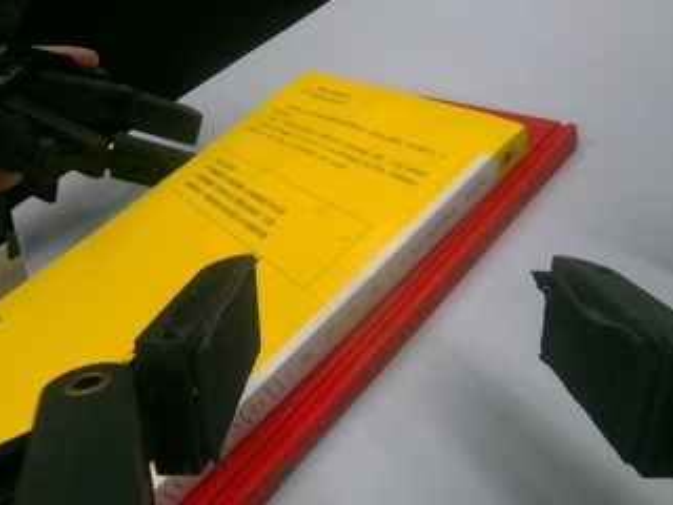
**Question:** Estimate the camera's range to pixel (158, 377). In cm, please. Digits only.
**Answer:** 6.6

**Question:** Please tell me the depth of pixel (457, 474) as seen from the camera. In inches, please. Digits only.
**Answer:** 4.9

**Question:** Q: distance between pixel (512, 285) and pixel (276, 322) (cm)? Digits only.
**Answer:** 8.2

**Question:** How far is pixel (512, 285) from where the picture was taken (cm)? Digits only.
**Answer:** 15.7

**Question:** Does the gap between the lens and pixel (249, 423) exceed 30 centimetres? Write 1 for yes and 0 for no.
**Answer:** 0

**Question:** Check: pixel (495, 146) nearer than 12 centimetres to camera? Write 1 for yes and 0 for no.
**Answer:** 0

